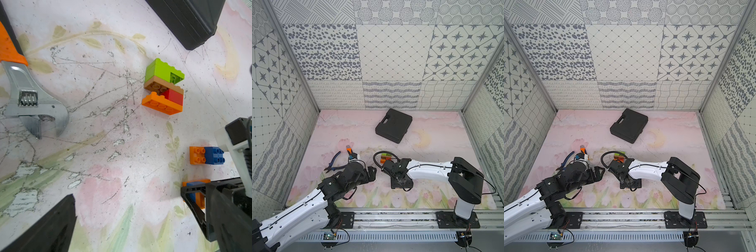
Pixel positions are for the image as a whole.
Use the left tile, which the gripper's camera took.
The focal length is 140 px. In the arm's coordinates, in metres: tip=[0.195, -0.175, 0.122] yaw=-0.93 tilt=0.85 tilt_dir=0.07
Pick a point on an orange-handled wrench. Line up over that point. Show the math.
Orange-handled wrench: pixel (32, 102)
Going straight down, the gripper lands at: (100, 180)
Offset right in the image: about -0.082 m
Offset up in the image: about 0.082 m
Image right, in the arm's axes = (cos(yaw), sin(yaw)) = (cos(-0.93), sin(-0.93)) = (0.598, -0.802)
Image up, in the arm's axes = (-sin(yaw), cos(yaw)) = (0.802, 0.598)
Move = offset right * image right + offset up * image up = -0.082 * (0.598, -0.802) + 0.082 * (0.802, 0.598) = (0.017, 0.115) m
New position = tip + move = (0.195, -0.175) + (0.017, 0.115) = (0.212, -0.060) m
Length of the move = sqrt(0.017^2 + 0.115^2) = 0.116 m
Lined up before moving (within 0.02 m)? 0.116 >= 0.02, so no
